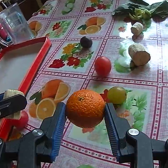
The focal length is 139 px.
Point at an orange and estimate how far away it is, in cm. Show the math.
Position in the image: (85, 108)
Endpoints: (68, 98), (103, 119)
Span in the image = sqrt((103 - 68)**2 + (119 - 98)**2) = 41 px
Physical span ~ 3.5 cm
Depth = focal length * physical span / span in the image = 139 * 3.5 / 41 = 11.9 cm
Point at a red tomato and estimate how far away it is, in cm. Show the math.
Position in the image: (102, 66)
Endpoints: (103, 56), (103, 77)
Span in the image = 77 - 56 = 21 px
Physical span ~ 3.5 cm
Depth = focal length * physical span / span in the image = 139 * 3.5 / 21 = 23.2 cm
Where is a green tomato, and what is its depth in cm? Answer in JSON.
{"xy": [117, 94], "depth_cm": 18.3}
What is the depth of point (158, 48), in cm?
24.4
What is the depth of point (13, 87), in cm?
29.6
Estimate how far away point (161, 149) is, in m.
0.064
